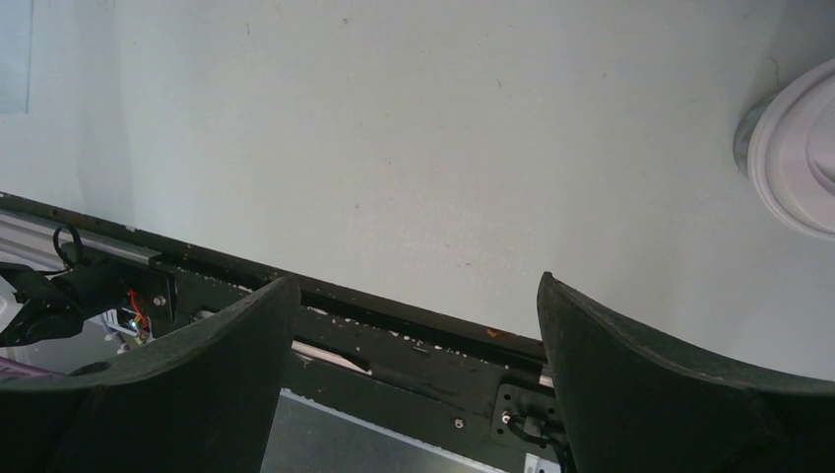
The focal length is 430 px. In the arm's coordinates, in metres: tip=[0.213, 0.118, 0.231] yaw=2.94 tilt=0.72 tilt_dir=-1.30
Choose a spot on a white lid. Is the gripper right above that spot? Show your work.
White lid: at (793, 138)
Going straight down, the gripper lands at: (518, 190)
Offset right in the image ≈ 0.140 m
Offset up in the image ≈ 0.049 m
Image right, in the arm's axes = (cos(yaw), sin(yaw)) = (cos(2.94), sin(2.94)) = (-0.980, 0.200)
Image up, in the arm's axes = (-sin(yaw), cos(yaw)) = (-0.200, -0.980)
Move = offset right × image right + offset up × image up = 0.140 × (-0.980, 0.200) + 0.049 × (-0.200, -0.980) = (-0.147, -0.020) m
Target = tip + move = (0.213, 0.118) + (-0.147, -0.020) = (0.066, 0.098) m
Length of the move = √((-0.147)² + (-0.020)²) = 0.148 m
Lined up (within 0.02 m)? 0.148 ≥ 0.02, so no
